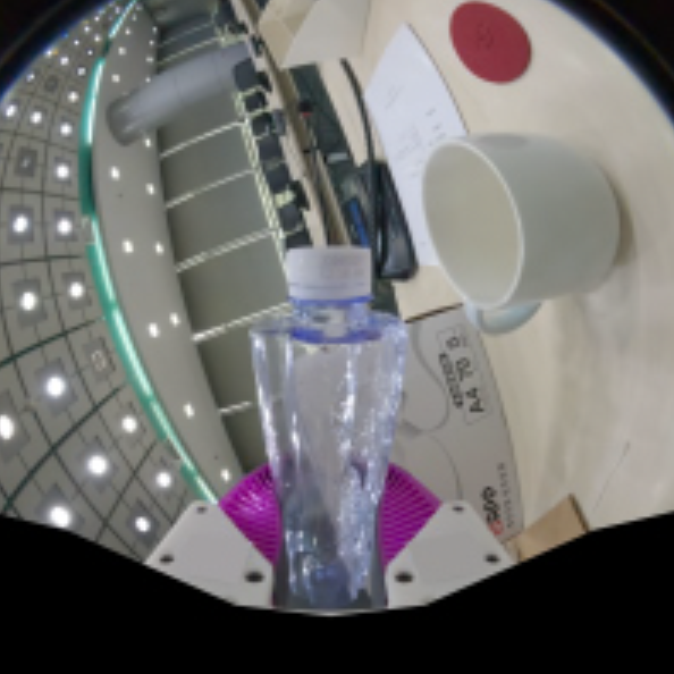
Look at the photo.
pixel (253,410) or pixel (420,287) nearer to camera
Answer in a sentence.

Pixel (420,287) is nearer the lens.

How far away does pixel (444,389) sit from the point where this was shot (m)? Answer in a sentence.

It's 0.30 meters away.

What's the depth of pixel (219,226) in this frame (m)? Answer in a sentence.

Pixel (219,226) sits about 4.94 meters away.

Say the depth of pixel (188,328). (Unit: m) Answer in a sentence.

Its depth is about 4.93 meters.

